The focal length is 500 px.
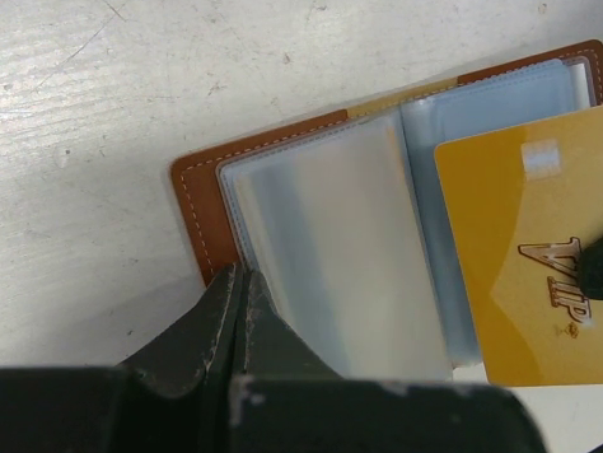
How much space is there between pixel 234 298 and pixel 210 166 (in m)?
0.047

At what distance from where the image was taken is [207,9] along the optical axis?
0.462 feet

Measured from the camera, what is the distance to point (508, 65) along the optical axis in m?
0.187

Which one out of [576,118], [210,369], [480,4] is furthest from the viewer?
[480,4]

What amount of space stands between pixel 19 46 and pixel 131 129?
3.5 centimetres

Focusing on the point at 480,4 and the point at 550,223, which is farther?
the point at 480,4

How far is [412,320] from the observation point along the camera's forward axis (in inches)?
6.77

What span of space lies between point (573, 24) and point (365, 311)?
0.452 ft

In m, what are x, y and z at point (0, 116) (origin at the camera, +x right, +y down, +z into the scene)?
(-0.077, -0.028, 0.122)

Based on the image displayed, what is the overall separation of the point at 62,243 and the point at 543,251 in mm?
133

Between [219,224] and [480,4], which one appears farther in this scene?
[480,4]

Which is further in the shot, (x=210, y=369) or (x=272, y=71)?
(x=272, y=71)

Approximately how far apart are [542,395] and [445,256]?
9.7 cm

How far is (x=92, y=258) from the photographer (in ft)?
0.445

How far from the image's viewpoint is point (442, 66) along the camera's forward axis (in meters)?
0.176

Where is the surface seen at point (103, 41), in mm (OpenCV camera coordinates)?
(-53, -50, 130)

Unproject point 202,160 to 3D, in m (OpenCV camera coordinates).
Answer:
(-0.029, -0.019, 0.145)

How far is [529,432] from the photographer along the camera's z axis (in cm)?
3.3

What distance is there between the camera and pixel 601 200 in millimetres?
136

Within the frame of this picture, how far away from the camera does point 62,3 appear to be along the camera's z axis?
12.5cm

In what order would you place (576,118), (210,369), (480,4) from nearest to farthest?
(210,369) → (576,118) → (480,4)

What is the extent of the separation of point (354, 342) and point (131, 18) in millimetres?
119

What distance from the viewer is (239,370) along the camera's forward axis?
0.249 ft
